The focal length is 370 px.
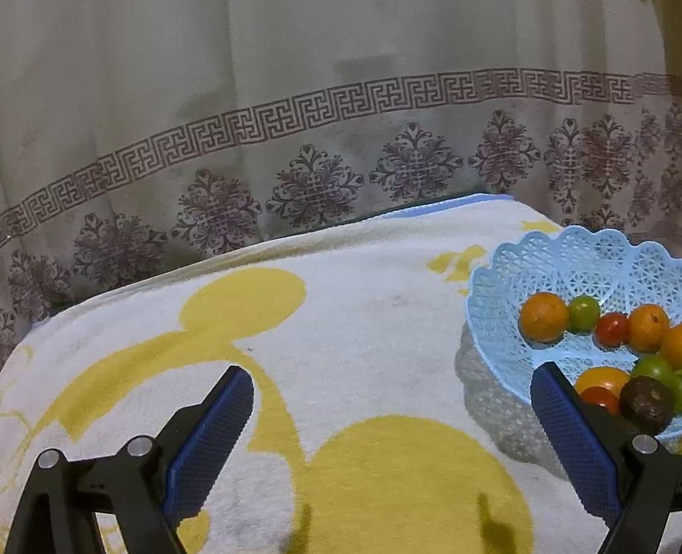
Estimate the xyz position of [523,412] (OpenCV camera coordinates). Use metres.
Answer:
(0.119, 0.092, 0.214)

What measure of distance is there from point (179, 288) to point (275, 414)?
25.7 cm

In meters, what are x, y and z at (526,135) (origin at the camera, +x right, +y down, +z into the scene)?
(0.297, -0.233, 0.518)

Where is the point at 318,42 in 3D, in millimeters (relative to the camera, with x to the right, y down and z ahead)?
(-39, -304, 413)

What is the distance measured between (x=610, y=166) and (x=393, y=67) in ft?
1.282

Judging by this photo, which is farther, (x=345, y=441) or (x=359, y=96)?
(x=359, y=96)

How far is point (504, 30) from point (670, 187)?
2.089 ft

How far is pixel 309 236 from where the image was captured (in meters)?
0.457

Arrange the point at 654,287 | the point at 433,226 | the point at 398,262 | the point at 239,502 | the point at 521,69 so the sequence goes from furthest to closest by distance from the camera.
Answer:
the point at 521,69
the point at 433,226
the point at 398,262
the point at 654,287
the point at 239,502

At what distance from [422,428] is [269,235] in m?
0.392

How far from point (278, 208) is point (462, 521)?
1.492ft

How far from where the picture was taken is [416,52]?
43.6 centimetres

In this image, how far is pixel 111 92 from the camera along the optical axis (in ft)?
1.235

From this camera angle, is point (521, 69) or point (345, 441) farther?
point (521, 69)

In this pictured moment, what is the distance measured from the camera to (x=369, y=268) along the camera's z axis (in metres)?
0.398

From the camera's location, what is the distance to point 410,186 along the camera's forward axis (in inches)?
21.78

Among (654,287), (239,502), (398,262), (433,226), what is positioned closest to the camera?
(239,502)

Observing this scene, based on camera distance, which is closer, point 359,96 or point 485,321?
point 485,321

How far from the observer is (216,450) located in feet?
0.300

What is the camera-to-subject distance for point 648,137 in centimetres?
55.9

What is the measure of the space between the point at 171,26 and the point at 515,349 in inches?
20.66

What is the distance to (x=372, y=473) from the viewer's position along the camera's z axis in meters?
0.212

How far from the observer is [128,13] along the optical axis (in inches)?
12.91
